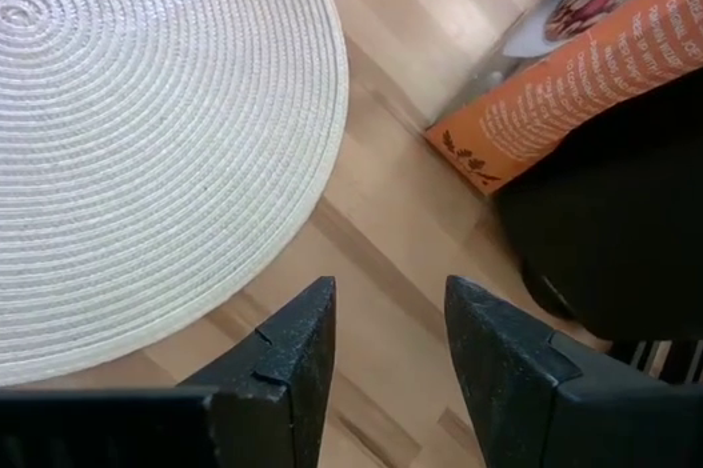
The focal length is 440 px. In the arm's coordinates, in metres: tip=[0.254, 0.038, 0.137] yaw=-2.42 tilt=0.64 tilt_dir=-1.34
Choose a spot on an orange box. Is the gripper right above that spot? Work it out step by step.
Orange box: pixel (676, 27)
Spot straight below the gripper: (289, 307)
Error right in the picture ≈ 0.104 m
Error up in the picture ≈ 0.096 m
Picture right, in the arm's axes = (cos(yaw), sin(yaw)) = (cos(-2.42), sin(-2.42)) = (-0.751, -0.661)
Picture up, in the arm's axes = (-sin(yaw), cos(yaw)) = (0.661, -0.751)
Move = error right × picture right + error up × picture up = 0.104 × (-0.751, -0.661) + 0.096 × (0.661, -0.751) = (-0.015, -0.141) m
Target = tip + move = (0.254, 0.038) + (-0.015, -0.141) = (0.239, -0.103) m
Distance to move = √((-0.015)² + (-0.141)²) = 0.142 m
Lined up (within 0.02 m)? 0.142 ≥ 0.02, so no
